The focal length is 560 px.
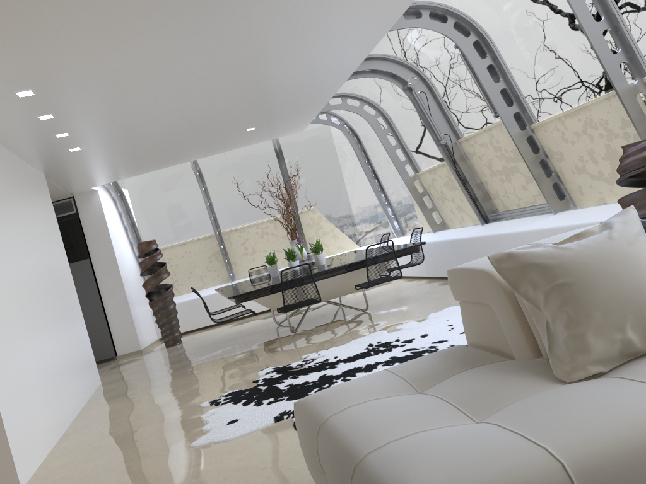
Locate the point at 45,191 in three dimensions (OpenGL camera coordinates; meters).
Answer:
(-3.62, 0.65, -7.30)

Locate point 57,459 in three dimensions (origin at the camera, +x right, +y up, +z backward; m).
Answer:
(-2.07, -1.70, -4.36)

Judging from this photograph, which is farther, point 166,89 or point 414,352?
point 166,89

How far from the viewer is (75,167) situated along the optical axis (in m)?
7.53

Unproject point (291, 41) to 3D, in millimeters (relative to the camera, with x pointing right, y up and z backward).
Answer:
(-279, 1788, -4994)

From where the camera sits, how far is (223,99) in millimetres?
6198

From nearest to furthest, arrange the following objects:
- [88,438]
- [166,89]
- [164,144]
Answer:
[88,438]
[166,89]
[164,144]

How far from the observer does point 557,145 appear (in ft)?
19.4

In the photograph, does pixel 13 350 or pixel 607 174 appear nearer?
pixel 13 350

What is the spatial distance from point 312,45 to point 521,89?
7.78 ft

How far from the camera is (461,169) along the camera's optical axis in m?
7.52

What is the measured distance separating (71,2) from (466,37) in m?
4.11

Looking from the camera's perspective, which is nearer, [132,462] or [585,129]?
[132,462]

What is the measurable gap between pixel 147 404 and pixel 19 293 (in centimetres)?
157

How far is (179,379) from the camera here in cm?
635

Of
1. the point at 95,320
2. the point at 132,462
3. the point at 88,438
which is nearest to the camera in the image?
the point at 132,462

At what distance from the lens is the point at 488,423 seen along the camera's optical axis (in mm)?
1733

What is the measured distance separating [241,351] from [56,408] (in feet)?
7.86

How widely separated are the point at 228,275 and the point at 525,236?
6.10m

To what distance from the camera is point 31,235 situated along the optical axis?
598 centimetres

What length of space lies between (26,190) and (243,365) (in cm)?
313

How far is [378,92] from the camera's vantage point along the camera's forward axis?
8.54 meters

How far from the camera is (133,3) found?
11.7 feet
